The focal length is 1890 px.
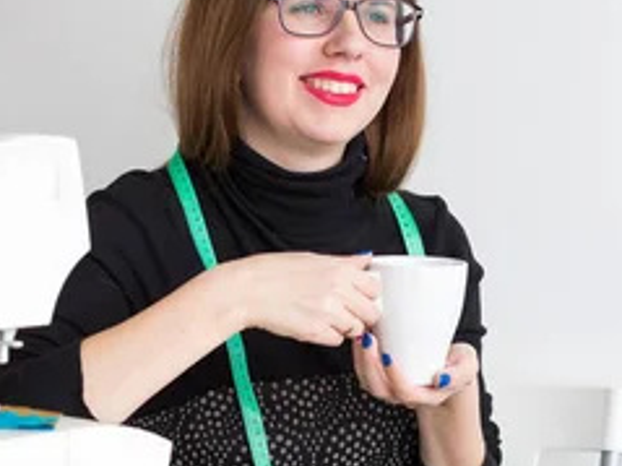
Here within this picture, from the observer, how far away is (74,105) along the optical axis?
2988 millimetres

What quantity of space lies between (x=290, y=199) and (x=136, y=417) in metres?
0.31

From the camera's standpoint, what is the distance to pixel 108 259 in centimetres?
211

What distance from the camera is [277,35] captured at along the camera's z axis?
207 centimetres

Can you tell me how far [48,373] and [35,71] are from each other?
4.06 ft

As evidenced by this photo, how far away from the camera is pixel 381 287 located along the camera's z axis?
1632 mm

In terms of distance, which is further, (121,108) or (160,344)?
(121,108)

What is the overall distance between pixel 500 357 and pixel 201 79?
806 mm

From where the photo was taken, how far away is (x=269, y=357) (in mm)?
2127

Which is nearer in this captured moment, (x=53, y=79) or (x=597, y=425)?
(x=597, y=425)

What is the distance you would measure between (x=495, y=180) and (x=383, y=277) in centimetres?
112

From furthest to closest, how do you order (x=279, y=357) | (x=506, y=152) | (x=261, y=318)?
1. (x=506, y=152)
2. (x=279, y=357)
3. (x=261, y=318)

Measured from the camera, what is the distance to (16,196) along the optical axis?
143cm

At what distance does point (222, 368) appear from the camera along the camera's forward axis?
211 centimetres

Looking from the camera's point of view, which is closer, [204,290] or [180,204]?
[204,290]

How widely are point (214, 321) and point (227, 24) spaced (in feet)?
1.52

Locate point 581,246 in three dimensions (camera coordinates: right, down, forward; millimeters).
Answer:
(379, 19, 2673)

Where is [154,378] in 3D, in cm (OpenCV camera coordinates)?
(-15, 14, 183)

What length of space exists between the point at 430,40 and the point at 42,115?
67cm

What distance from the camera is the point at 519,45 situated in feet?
8.81

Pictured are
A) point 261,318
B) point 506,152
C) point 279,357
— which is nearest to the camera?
point 261,318

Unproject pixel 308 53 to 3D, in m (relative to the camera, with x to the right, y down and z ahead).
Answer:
(0.00, -0.19, 2.06)

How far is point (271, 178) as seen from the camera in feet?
7.07
